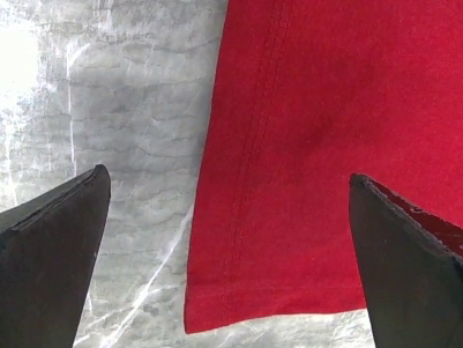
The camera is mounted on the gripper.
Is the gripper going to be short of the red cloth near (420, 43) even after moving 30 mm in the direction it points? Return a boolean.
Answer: True
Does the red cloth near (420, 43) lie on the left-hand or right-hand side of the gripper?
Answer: Right, judging by the image.
